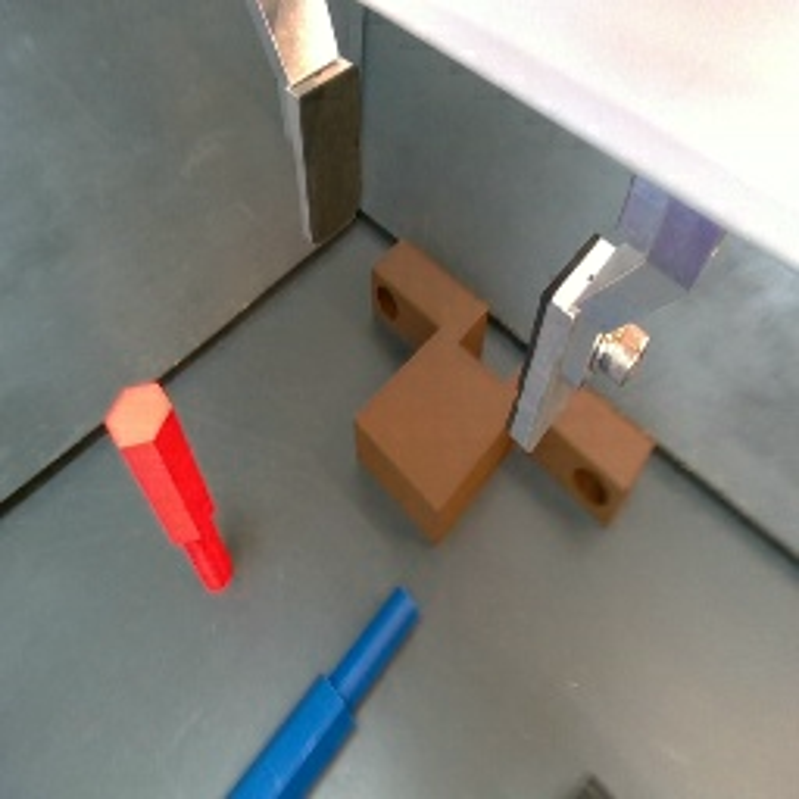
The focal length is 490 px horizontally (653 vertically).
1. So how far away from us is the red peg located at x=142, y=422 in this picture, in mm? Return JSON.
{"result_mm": 169}
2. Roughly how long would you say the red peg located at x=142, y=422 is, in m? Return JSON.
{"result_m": 0.099}
